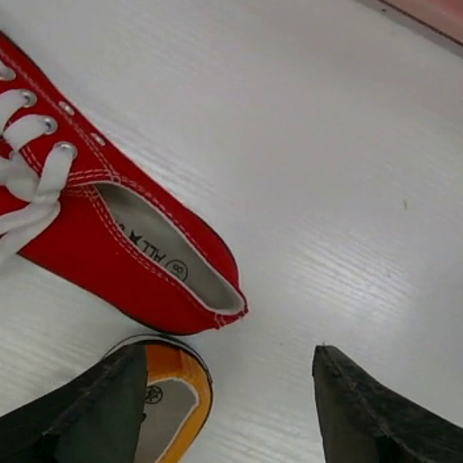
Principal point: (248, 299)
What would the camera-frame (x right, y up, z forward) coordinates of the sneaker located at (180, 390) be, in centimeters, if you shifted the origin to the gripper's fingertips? (-2.6, -2.6, 9.1)
